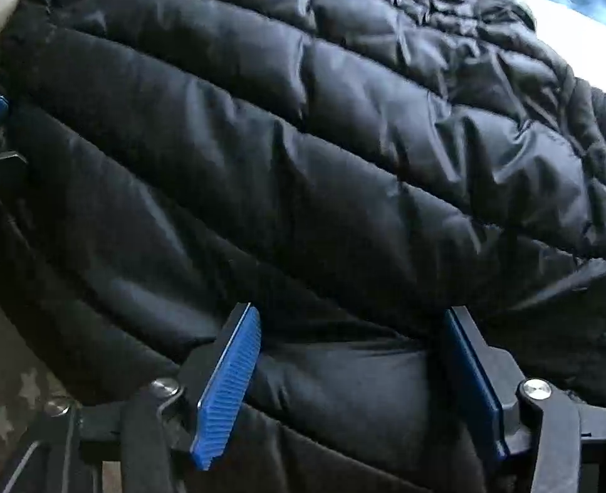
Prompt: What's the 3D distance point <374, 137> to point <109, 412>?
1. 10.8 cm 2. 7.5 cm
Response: 1

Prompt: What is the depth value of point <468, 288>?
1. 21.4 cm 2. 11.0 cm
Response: 2

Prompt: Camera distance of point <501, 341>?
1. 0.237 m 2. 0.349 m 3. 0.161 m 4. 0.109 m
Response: 4

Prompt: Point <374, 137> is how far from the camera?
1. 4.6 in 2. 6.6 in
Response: 1

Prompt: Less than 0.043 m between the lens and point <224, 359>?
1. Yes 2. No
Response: 2

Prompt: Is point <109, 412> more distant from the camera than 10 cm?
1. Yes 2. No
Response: 2

